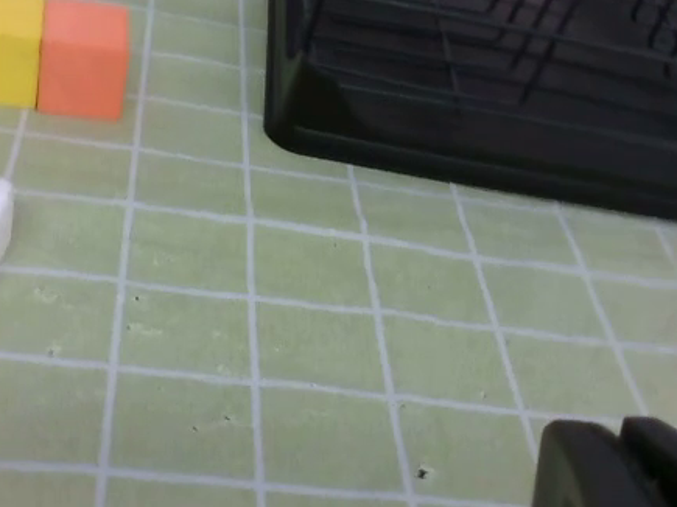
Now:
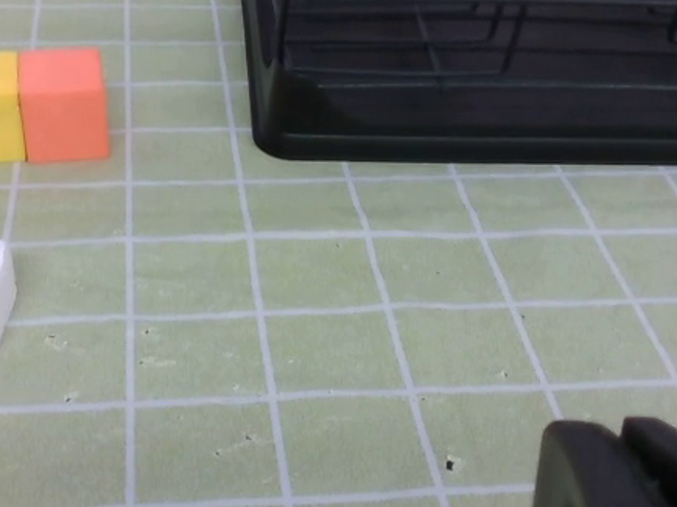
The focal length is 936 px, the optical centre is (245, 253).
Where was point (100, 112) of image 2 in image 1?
[119, 73]
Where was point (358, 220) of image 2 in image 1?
[358, 223]
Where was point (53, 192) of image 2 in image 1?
[59, 145]
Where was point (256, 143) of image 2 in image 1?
[265, 132]
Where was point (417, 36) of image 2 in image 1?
[439, 54]
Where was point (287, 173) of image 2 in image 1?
[293, 166]
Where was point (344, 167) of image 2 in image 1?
[350, 170]
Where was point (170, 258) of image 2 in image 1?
[169, 230]
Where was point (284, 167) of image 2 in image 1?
[290, 159]
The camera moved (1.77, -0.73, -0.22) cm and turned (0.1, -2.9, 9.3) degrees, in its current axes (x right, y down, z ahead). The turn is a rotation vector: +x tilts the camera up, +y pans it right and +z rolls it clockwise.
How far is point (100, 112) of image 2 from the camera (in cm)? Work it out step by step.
Match in image 1: (119, 73)
Lens distortion: small
Corrected for the turn = (119, 73) rotated by (-0.1, 2.9, -9.3) degrees = (140, 95)
Shift in x = 140 − 100 = 40 px
Pixels from centre = 140 − 245 = -105 px
Depth = (focal length × move right − pixels from centre × move ahead) ÷ shift = (936 × 1.77 − (-105) × (-0.22)) ÷ 40 = (1656.72 − 23.1) ÷ 40 = 1633.62 ÷ 40 = 40.8 cm
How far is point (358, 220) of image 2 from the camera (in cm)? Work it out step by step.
Match in image 1: (358, 223)
Lens distortion: small
Corrected for the turn = (358, 223) rotated by (-0.1, 2.9, -9.3) degrees = (400, 203)
Shift in x = 400 − 358 = 42 px
Pixels from centre = 400 − 245 = 155 px
Depth = (focal length × move right − pixels from centre × move ahead) ÷ shift = (936 × 1.77 − 155 × (-0.22)) ÷ 42 = (1656.72 − (-34.1)) ÷ 42 = 1690.82 ÷ 42 = 40.3 cm
